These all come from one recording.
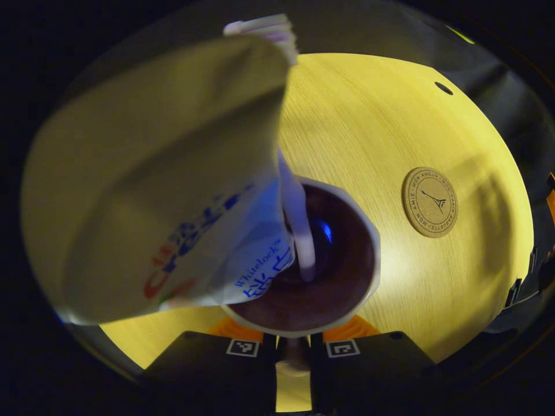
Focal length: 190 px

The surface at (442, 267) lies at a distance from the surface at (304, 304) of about 19 cm.
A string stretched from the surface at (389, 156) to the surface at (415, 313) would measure 22 cm.
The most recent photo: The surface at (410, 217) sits 16 cm from the camera.
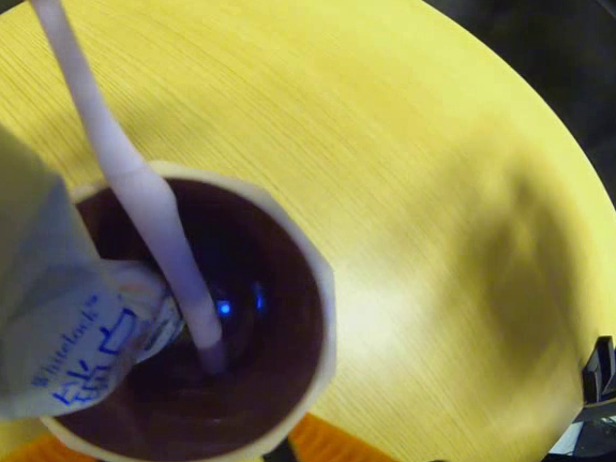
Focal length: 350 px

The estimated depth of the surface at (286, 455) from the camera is 9 cm.
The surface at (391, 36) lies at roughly 26 cm from the camera.
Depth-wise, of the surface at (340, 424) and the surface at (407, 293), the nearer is the surface at (340, 424).
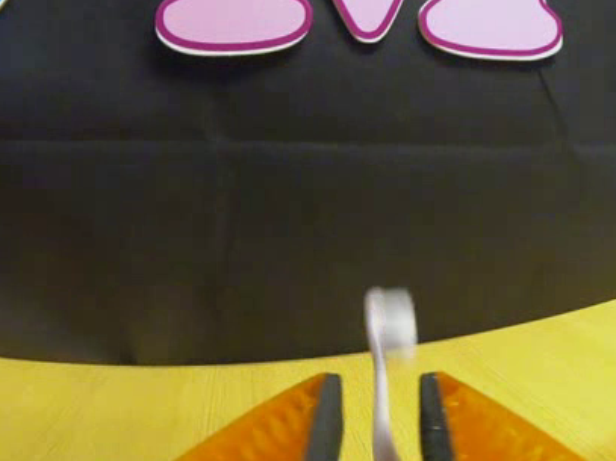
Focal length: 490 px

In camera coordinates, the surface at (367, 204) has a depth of 42 cm.
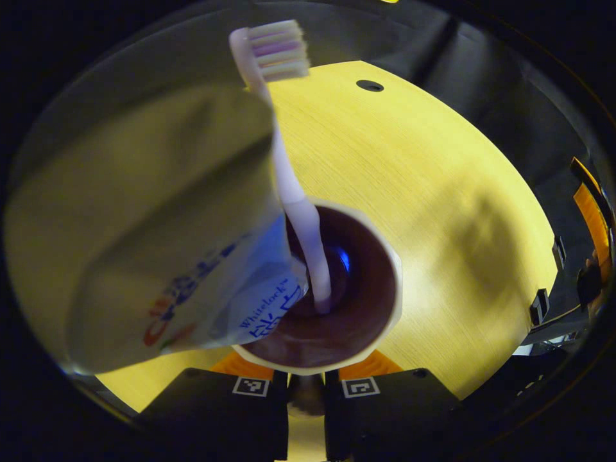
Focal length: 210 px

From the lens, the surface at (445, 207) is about 22 cm away.
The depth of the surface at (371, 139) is 25 cm.
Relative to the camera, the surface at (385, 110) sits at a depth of 26 cm.
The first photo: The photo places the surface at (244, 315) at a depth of 7 cm.
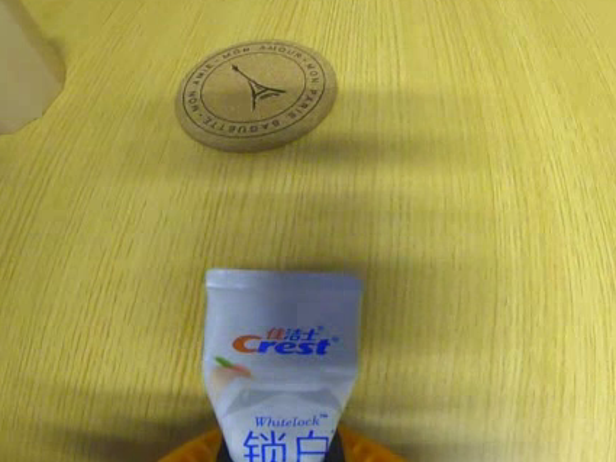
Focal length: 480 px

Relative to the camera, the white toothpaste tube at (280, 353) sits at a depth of 13 cm.
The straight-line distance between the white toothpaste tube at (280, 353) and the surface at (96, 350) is 12 cm.
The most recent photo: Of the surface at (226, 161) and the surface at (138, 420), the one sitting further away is the surface at (226, 161).
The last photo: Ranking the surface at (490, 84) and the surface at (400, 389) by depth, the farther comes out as the surface at (490, 84).
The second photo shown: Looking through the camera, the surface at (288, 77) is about 21 cm away.
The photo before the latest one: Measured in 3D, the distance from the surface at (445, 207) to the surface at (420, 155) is 9 cm.
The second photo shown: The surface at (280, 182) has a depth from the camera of 19 cm.
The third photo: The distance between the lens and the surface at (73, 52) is 33 cm.
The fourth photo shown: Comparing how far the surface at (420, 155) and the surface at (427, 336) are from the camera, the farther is the surface at (420, 155).
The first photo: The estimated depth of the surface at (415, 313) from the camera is 14 cm.
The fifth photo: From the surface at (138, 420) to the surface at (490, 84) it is 28 cm.
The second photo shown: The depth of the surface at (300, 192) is 20 cm.
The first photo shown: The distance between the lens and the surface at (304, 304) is 9 cm.
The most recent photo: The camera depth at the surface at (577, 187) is 22 cm.
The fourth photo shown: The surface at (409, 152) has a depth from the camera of 24 cm.
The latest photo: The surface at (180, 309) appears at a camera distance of 21 cm.
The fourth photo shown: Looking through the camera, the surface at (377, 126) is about 25 cm away.
